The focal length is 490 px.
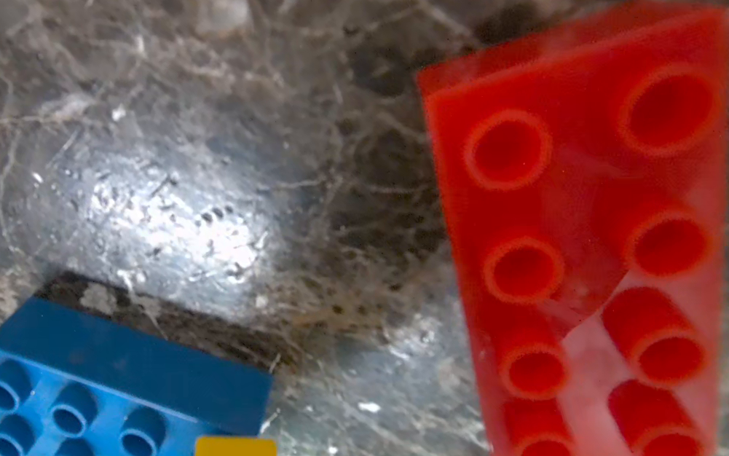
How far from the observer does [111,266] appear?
0.103 metres

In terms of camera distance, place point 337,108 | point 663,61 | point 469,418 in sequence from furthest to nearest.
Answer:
point 469,418
point 337,108
point 663,61

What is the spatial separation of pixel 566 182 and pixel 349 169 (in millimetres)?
35

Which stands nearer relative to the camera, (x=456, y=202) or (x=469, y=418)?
(x=456, y=202)

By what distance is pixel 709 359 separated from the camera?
0.259 ft

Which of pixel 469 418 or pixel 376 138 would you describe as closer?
pixel 376 138

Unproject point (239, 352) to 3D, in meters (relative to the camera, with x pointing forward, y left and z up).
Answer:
(0.111, 0.029, -0.027)

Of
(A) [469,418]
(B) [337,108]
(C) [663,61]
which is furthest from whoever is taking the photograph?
(A) [469,418]

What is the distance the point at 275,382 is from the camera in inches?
4.50

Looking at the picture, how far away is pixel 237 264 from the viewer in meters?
0.102

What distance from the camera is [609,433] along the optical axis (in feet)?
0.296

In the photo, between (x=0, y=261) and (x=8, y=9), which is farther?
(x=0, y=261)

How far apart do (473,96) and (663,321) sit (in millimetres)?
38

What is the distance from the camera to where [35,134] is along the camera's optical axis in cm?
9.0

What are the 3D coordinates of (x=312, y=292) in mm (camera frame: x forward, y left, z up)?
(104, 12, -13)

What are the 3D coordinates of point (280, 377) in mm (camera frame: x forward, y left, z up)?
(114, 20, -33)

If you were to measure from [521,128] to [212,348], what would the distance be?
0.258 feet

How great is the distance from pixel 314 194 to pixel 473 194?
0.032 m

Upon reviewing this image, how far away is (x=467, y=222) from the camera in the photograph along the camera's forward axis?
0.249 feet

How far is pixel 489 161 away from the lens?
2.79 inches

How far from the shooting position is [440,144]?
0.072 metres

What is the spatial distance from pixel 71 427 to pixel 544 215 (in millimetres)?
99

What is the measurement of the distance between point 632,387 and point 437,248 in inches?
1.37
